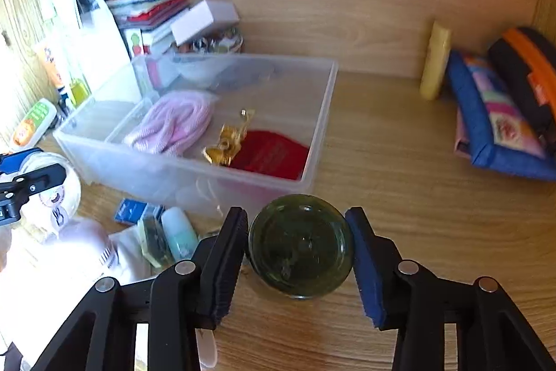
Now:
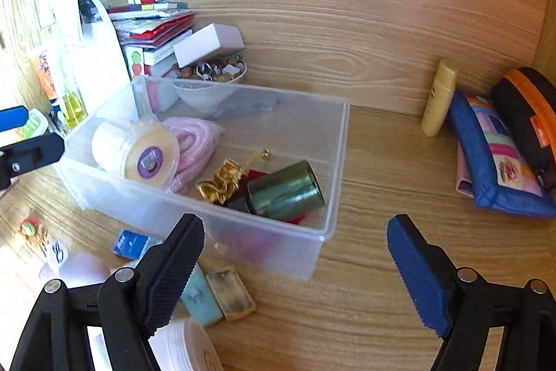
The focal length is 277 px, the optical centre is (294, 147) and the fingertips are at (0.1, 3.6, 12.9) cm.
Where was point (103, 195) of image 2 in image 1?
[107, 169]
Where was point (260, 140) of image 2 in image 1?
[257, 107]
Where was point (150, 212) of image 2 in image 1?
[151, 180]
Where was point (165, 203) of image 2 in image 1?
[166, 170]
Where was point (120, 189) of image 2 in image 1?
[124, 162]
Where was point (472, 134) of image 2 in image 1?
[468, 94]
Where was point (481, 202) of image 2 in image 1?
[478, 161]
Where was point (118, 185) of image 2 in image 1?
[122, 158]
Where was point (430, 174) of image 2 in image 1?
[428, 135]
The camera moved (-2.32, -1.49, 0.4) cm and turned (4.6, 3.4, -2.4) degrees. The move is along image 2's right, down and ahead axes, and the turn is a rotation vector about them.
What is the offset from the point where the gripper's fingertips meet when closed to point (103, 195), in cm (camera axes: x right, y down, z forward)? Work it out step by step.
In image 1: (107, 169)
Lens distortion: too large to triangulate
Depth ~ 19.4 cm
Right of the camera ~ -16.3 cm
Down from the camera ~ 4.2 cm
Offset = (right, down, depth) - fingertips = (-16.3, 4.2, 19.4) - (0.1, 3.6, 12.9) = (-16.4, 0.6, 6.5) cm
Between the fingers? no
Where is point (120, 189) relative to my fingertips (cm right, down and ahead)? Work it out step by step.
In image 1: (124, 162)
Lens distortion: too large to triangulate
Depth ~ 17.5 cm
Right of the camera ~ -12.9 cm
Down from the camera ~ 3.2 cm
Offset = (right, down, depth) - fingertips = (-12.9, 3.2, 17.5) - (0.1, 3.6, 12.9) = (-13.0, -0.4, 4.6) cm
Between the fingers? no
